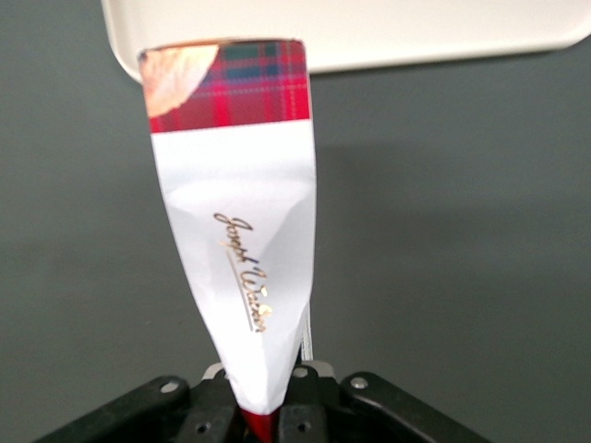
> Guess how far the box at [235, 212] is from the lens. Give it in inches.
3.6 inches or so.
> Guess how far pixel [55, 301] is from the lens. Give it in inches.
11.7 inches or so.
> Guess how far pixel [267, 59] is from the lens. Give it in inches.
3.3 inches or so.
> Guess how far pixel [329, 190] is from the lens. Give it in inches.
10.9 inches or so.
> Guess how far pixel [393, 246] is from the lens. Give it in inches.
11.3 inches or so.
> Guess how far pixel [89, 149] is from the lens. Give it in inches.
10.7 inches or so.
